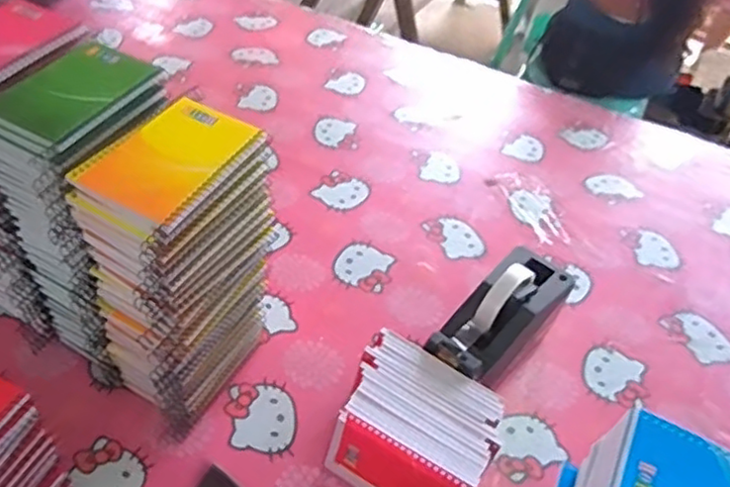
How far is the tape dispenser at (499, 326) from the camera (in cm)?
69.9
